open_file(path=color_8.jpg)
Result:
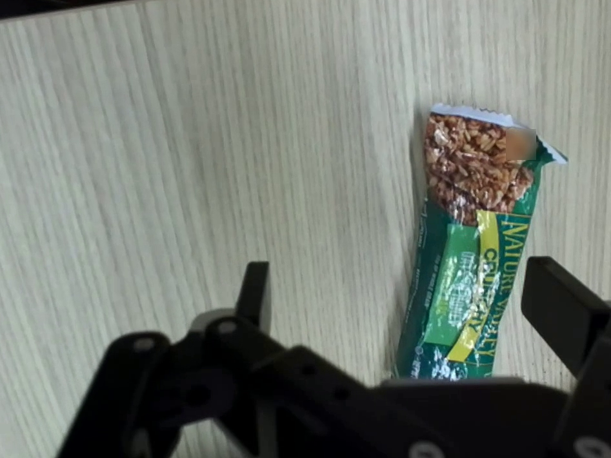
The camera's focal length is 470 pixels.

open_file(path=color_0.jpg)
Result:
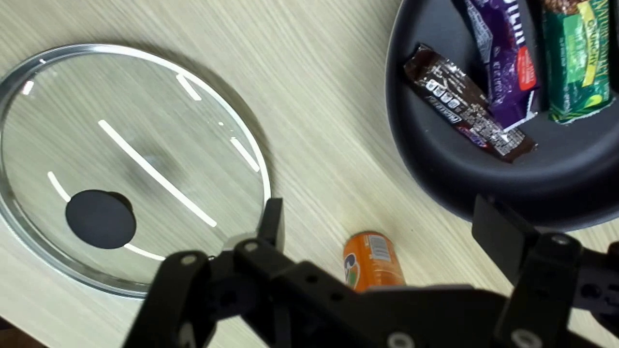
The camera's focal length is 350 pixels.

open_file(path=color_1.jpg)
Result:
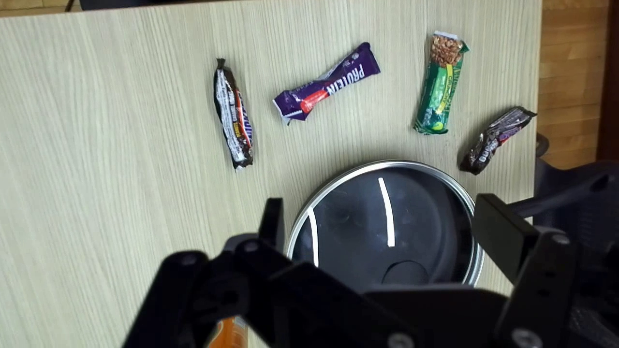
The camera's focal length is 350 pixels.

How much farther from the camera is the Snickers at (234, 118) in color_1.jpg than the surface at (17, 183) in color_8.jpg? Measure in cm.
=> 23.4 cm.
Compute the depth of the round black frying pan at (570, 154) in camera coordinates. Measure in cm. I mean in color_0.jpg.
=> About 33.2 cm.
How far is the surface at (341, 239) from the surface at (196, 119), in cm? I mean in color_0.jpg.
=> About 19.5 cm.
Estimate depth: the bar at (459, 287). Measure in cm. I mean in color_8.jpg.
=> About 19.4 cm.
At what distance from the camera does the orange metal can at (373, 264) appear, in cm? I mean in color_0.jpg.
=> About 32.8 cm.
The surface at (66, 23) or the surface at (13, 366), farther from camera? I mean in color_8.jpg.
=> The surface at (13, 366).
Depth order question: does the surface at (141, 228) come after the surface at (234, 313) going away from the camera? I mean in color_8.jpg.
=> Yes.
